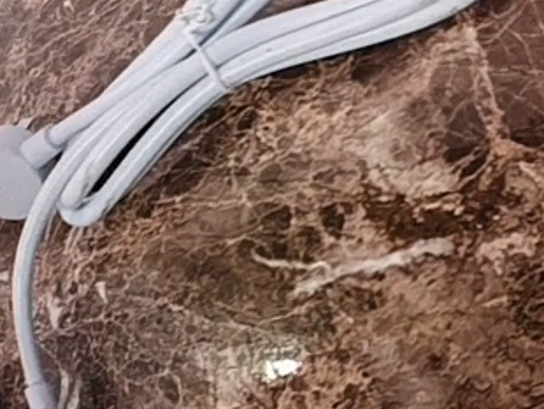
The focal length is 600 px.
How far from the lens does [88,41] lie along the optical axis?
0.25m

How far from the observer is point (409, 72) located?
0.16 meters

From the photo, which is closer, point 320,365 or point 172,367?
point 320,365

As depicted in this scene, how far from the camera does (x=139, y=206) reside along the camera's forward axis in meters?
0.21

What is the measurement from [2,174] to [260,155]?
108 mm

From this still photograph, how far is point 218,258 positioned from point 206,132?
43mm

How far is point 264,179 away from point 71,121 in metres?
0.08

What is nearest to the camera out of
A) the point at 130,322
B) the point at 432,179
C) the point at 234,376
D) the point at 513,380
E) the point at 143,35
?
the point at 513,380

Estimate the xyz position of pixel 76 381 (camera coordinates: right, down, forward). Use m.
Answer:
(-0.076, 0.065, 0.215)

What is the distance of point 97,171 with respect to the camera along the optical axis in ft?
0.61

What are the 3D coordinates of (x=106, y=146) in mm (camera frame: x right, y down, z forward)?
(-51, -18, 181)

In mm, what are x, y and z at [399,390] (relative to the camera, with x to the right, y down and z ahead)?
(32, 47, 146)

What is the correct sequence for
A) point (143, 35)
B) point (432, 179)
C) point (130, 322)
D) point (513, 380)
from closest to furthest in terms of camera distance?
point (513, 380) → point (432, 179) → point (130, 322) → point (143, 35)

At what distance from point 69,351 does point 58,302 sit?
0.02m

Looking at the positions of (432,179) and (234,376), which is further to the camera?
(234,376)

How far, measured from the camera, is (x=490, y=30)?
151mm

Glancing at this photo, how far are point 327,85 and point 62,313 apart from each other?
0.14 metres

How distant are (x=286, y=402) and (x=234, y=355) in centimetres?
2.3

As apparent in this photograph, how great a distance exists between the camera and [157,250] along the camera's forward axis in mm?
202

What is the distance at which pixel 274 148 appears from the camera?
0.597 ft

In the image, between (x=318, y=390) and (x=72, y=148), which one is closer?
(x=318, y=390)

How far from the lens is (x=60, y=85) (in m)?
0.26

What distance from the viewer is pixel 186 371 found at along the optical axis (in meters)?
0.18
